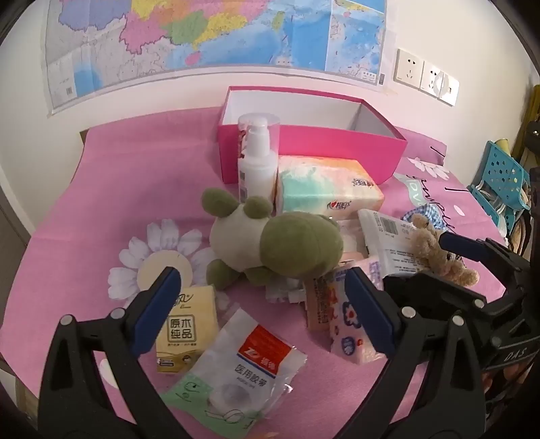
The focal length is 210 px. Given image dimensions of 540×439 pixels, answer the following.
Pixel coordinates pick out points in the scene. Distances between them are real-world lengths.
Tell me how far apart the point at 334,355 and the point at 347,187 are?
6.23 inches

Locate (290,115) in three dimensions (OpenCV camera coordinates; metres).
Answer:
(0.052, -0.188, 0.364)

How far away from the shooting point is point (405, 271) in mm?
149

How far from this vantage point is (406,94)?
1.121 feet

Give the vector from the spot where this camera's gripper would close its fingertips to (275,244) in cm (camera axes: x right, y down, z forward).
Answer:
(0.9, -1.5, 0.5)

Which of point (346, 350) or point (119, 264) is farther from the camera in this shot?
point (119, 264)

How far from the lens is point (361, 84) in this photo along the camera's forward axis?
1.137 feet

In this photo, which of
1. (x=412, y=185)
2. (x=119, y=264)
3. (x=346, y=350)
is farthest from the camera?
(x=412, y=185)

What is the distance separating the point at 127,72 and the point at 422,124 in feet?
2.373

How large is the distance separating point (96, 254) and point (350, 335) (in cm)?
24.9

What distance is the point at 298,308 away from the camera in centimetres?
15.6

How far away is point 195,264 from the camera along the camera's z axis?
0.590 ft

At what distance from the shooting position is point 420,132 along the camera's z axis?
0.399 meters

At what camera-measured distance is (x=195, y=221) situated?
21.9cm

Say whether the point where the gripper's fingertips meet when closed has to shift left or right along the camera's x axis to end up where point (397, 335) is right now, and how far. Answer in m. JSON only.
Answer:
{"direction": "right", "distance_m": 0.050}

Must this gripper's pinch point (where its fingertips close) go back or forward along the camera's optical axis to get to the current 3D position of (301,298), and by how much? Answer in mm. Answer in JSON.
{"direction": "forward", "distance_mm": 29}

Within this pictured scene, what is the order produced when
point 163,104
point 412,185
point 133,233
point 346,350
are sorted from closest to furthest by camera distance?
point 346,350
point 133,233
point 412,185
point 163,104

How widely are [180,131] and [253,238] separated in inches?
13.36

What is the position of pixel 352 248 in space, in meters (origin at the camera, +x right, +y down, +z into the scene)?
(0.088, 0.033, 0.190)

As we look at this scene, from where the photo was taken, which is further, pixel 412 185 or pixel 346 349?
pixel 412 185

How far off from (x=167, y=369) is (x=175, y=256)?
0.107m

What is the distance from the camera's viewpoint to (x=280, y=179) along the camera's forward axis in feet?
0.688

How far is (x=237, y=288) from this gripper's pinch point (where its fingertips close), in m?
0.052

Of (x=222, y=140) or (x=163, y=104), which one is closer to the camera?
(x=222, y=140)

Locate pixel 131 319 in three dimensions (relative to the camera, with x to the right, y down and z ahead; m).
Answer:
(-0.051, 0.041, 0.062)

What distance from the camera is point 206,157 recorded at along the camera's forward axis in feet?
1.077

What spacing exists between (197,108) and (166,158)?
5.52 inches
